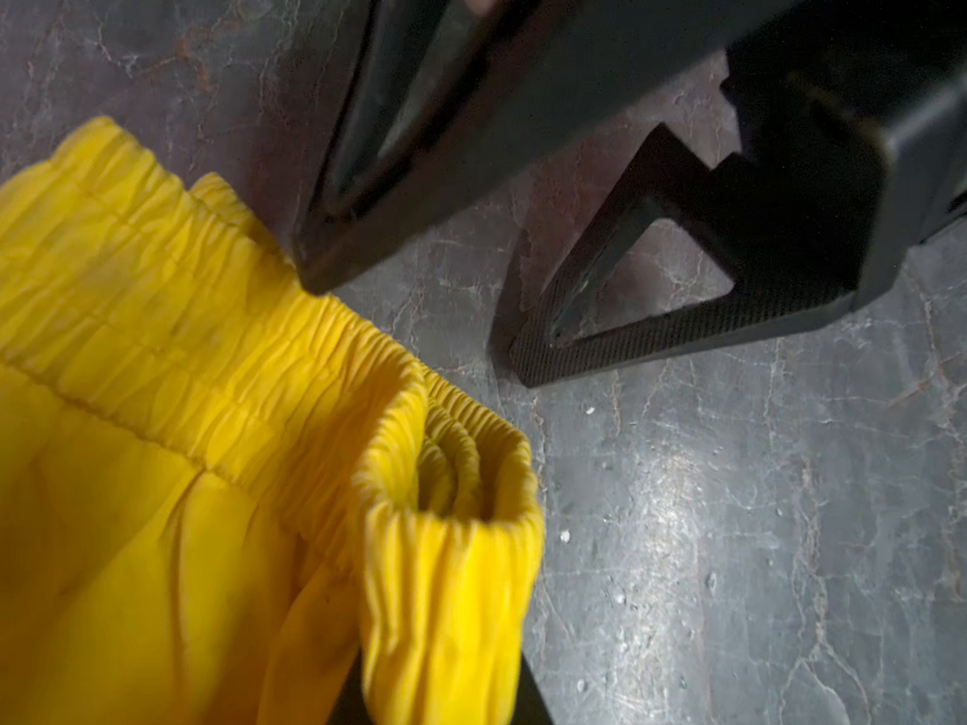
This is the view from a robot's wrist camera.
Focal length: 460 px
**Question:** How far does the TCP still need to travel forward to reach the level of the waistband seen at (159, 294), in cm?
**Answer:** Something like 7 centimeters.

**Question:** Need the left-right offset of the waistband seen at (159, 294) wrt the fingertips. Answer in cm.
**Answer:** About 8 centimeters left.

